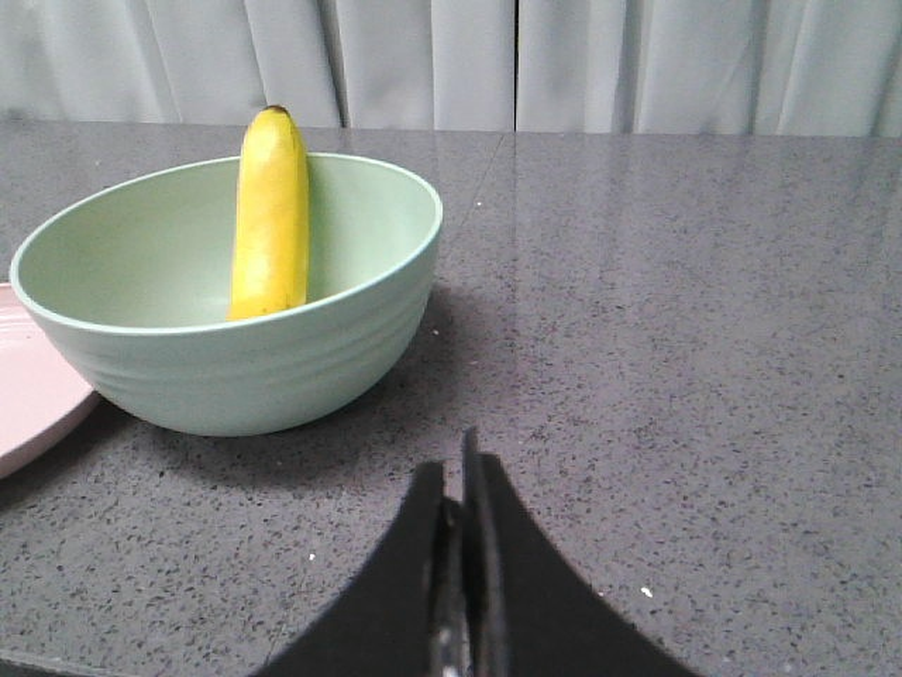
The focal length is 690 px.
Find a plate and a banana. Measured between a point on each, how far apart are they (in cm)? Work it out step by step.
Plate: pixel (45, 398), depth ≈ 37.6 cm
Banana: pixel (271, 261), depth ≈ 36.7 cm
Gap in the image plane ≈ 14.3 cm
Depth gap = 37.6 − 36.7 = 0.9 cm
Straight-line distance = √(gap in the image plane² + depth gap²) = √(14.3² + 0.9²) = 14.3 cm
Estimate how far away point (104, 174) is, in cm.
68.9
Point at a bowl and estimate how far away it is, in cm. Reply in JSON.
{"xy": [123, 278], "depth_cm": 38.2}
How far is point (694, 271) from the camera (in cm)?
47.2
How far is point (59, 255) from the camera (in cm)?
34.2
